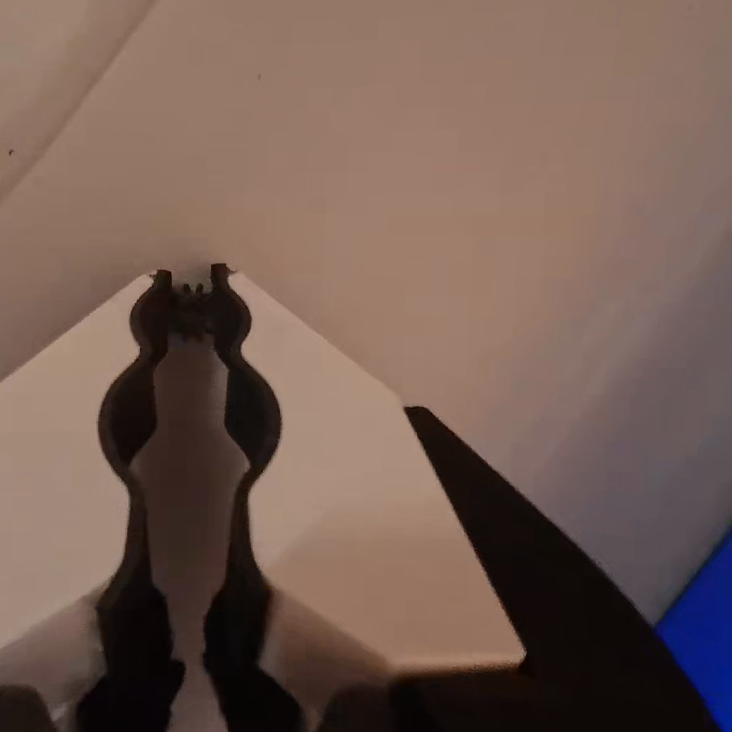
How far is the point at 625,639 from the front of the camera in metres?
0.07

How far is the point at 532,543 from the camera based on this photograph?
0.08 m

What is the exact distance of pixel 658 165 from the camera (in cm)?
17.6

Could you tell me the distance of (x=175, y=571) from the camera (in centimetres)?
16.1

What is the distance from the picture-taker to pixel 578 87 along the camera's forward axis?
16.8cm

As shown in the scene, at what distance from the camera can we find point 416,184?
0.531 ft

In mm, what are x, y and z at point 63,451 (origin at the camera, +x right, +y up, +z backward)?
(-39, -11, -80)

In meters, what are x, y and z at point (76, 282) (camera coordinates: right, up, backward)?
(-0.067, 0.019, -0.144)

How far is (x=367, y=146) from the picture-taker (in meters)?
0.16

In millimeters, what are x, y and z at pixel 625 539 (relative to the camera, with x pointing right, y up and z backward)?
(59, -42, -190)

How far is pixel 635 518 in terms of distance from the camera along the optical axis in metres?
0.19

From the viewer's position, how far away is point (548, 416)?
0.588 ft
